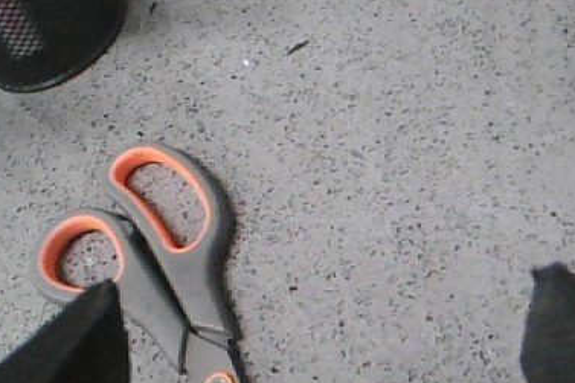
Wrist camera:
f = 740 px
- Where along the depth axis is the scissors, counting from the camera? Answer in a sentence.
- The depth of the scissors is 28.5 cm.
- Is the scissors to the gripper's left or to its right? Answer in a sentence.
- For alignment with the scissors, the direction of travel is left.
